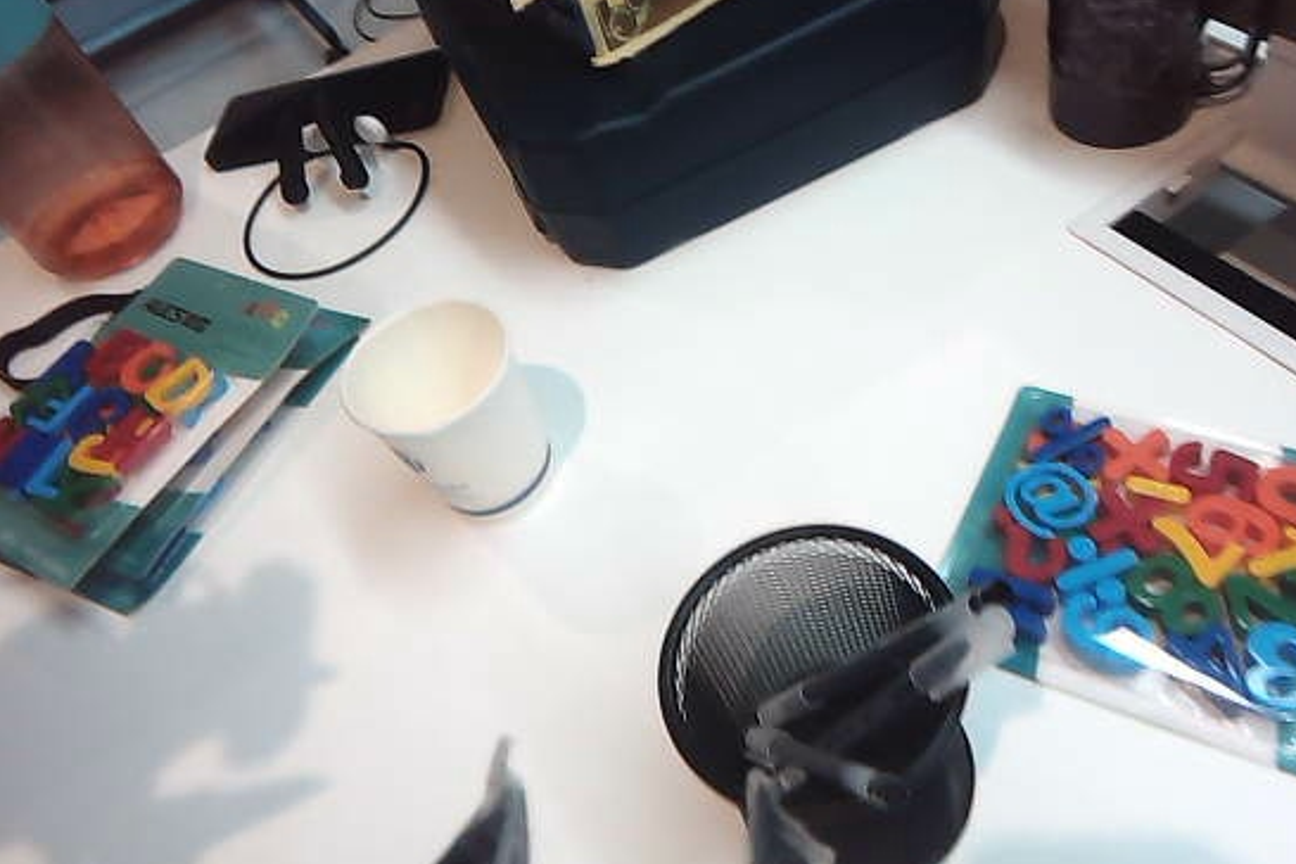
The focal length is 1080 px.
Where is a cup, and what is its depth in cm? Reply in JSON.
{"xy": [435, 380], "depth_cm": 48.3}
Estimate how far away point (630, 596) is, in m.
0.453
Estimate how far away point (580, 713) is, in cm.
42.5
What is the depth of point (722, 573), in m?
0.338
